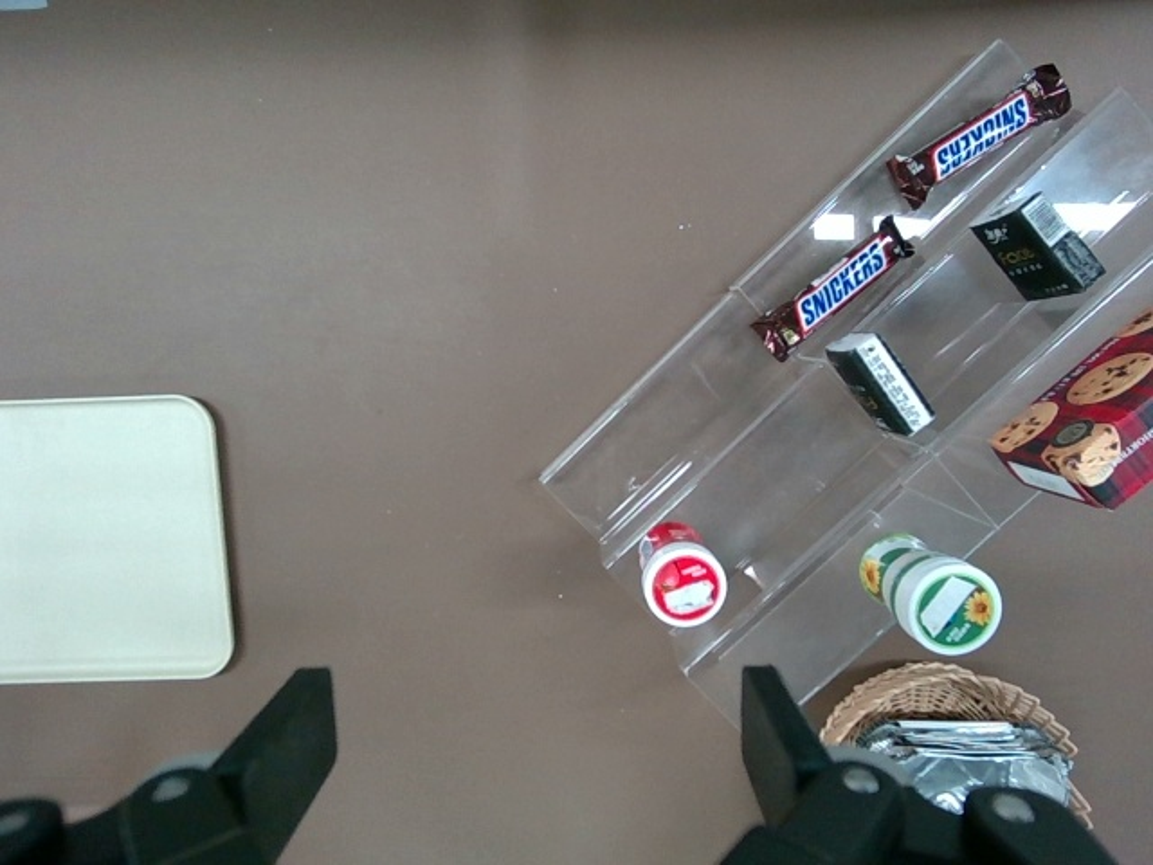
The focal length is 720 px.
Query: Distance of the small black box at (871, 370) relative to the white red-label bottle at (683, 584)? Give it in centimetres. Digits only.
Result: 17.9
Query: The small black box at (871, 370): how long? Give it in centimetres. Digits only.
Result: 7.7
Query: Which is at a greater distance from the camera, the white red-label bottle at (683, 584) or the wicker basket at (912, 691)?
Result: wicker basket
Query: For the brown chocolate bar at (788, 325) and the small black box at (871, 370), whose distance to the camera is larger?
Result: brown chocolate bar
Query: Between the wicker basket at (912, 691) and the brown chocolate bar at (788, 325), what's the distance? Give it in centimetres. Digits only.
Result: 34.7
